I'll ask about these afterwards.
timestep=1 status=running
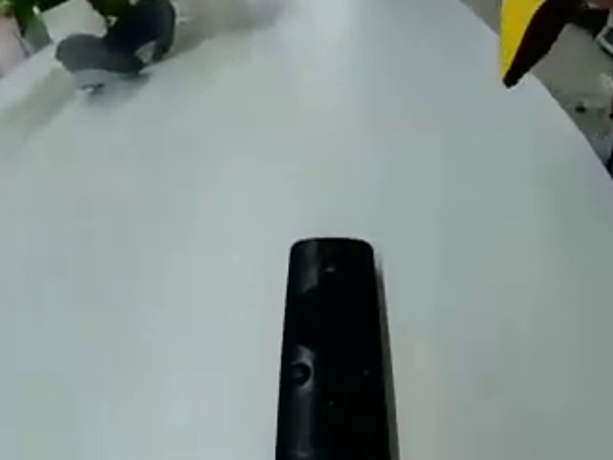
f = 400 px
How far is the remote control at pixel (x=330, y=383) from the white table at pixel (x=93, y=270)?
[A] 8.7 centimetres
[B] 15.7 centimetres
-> [B] 15.7 centimetres
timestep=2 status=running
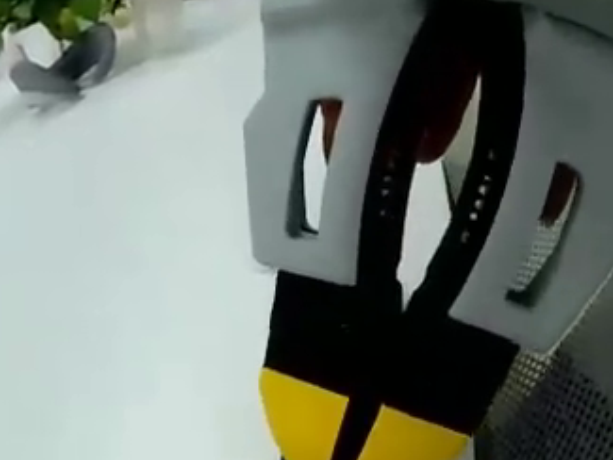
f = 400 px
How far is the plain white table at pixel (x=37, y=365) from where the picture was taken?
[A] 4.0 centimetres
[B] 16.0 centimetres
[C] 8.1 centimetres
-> [B] 16.0 centimetres
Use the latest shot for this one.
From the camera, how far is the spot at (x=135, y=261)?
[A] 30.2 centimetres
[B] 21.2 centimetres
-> [B] 21.2 centimetres
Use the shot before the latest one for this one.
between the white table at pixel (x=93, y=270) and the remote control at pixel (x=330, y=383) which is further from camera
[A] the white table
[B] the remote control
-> [A] the white table
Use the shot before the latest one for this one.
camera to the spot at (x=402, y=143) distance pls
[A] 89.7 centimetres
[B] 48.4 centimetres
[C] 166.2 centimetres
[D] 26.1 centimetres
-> [D] 26.1 centimetres
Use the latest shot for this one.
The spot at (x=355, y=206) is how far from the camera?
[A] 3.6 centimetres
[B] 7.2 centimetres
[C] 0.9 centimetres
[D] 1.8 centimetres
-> [B] 7.2 centimetres
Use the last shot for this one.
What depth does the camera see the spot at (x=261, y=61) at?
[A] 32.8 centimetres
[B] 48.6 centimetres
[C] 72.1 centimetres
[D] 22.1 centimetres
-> [B] 48.6 centimetres
